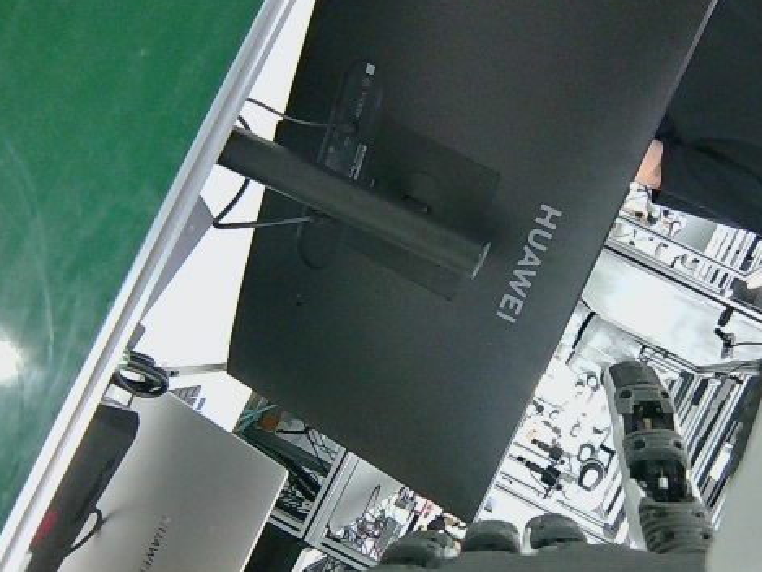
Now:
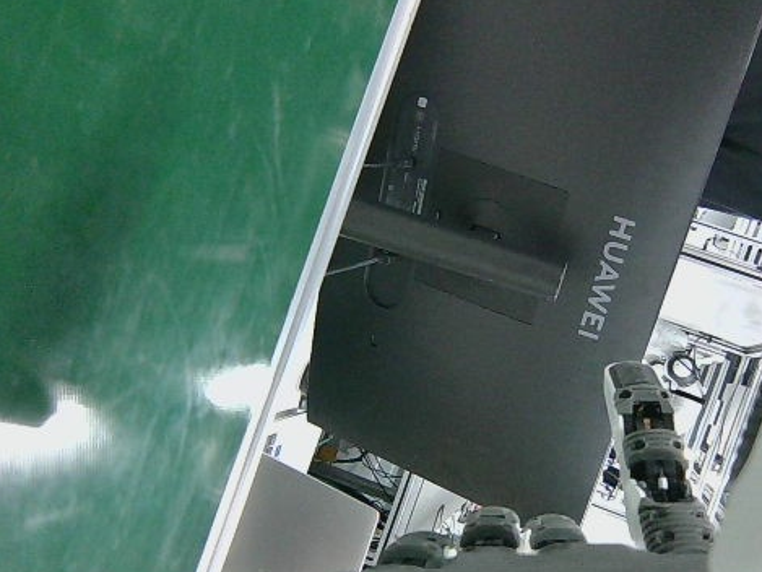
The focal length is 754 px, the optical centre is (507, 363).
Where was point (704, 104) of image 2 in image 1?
[637, 105]
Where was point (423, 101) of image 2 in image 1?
[371, 68]
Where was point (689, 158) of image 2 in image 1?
[619, 156]
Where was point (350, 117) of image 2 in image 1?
[232, 48]
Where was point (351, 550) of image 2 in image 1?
[256, 506]
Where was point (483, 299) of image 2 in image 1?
[409, 271]
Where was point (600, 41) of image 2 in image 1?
[546, 30]
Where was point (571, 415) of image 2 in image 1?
[482, 394]
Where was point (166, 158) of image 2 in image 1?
[4, 45]
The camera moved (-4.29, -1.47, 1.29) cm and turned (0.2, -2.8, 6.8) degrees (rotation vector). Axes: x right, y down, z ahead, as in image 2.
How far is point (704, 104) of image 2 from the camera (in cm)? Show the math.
Match in image 1: (637, 105)
Lens distortion: small
With the camera's turn undone = (637, 105) rotated by (-0.2, 2.8, -6.8) degrees = (643, 90)
Disparity in x = 643 - 704 = -61 px
Pixels from centre = 643 - 507 = 136 px
Depth = (focal length * move right - pixels from centre * move ahead) / disparity = (754 * (-4.29) - 136 * 1.29) / (-61) = (-3234.66 - 175.44) / (-61) = -3410.1 / (-61) = 55.9 cm
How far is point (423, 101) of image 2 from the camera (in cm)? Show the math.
Match in image 1: (371, 68)
Lens distortion: small
With the camera's turn undone = (371, 68) rotated by (-0.2, 2.8, -6.8) degrees = (375, 89)
Disparity in x = 375 - 423 = -48 px
Pixels from centre = 375 - 507 = -132 px
Depth = (focal length * move right - pixels from centre * move ahead) / disparity = (754 * (-4.29) - (-132) * 1.29) / (-48) = (-3234.66 - (-170.28)) / (-48) = -3064.38 / (-48) = 63.8 cm
